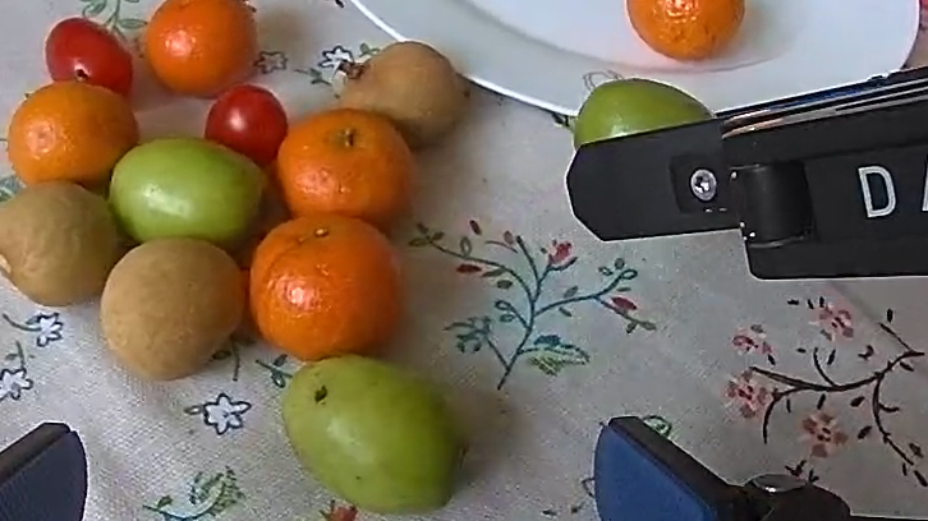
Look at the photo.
Nudging the tangerine at 72,127 so it sits nearer the image's vertical centre line means moving it which way, right or left? Answer: right
If this image were mirrored top-to-bottom, would the tangerine at 72,127 then be to the right or left of the small green fruit at 384,443? Answer: left
